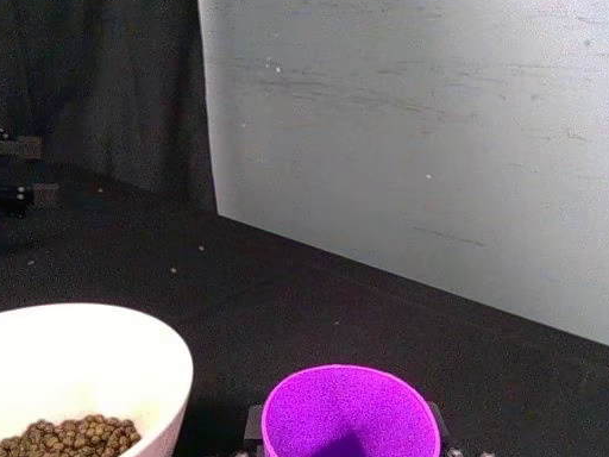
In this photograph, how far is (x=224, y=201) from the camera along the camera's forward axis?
1054 millimetres

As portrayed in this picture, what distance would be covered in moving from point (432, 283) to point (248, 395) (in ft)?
1.805

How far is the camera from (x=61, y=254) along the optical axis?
19.45 inches

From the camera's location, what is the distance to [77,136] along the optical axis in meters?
0.893

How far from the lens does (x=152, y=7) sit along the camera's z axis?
0.867 meters

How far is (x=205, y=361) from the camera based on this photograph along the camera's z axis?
1.120ft

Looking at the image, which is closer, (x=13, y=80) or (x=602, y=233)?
(x=602, y=233)

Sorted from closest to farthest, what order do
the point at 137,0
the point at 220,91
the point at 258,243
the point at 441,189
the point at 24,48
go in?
the point at 258,243 → the point at 441,189 → the point at 24,48 → the point at 137,0 → the point at 220,91

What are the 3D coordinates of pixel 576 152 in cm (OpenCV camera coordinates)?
(36.2, -10.1, 62.0)

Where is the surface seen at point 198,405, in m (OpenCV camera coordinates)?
(-0.069, 0.115, 0.299)

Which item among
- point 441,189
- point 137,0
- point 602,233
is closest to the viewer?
point 602,233

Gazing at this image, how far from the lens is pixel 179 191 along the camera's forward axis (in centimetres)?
94.9

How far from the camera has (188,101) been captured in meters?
0.900

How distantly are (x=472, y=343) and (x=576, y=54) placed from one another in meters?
0.436

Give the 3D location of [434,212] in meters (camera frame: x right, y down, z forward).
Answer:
(0.212, -0.026, 0.760)

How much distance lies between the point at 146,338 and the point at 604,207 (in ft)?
2.018

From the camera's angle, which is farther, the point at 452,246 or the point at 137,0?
the point at 137,0

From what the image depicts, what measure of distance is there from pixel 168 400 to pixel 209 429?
0.243ft

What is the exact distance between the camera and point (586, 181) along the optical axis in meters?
0.621

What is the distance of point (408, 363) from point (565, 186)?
43.1 cm

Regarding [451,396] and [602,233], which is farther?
[602,233]

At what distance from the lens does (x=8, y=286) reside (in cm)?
43.1

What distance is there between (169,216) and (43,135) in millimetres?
415
